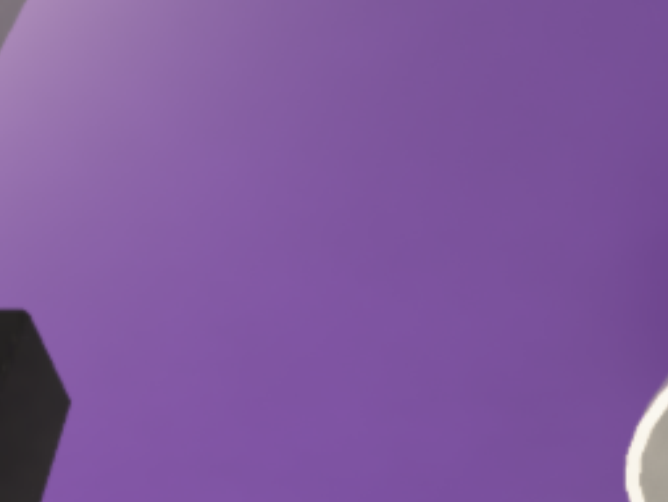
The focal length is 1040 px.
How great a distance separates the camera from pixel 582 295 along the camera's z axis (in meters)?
0.230

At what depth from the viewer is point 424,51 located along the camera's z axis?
188mm

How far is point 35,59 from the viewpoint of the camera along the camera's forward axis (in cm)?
19.9

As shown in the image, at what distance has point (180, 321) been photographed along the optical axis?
25.1cm

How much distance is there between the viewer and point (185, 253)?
0.233m

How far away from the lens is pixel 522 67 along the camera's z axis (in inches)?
7.38

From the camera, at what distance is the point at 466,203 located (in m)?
0.213

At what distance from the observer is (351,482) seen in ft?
0.974

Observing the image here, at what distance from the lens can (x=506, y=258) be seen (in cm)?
22.4
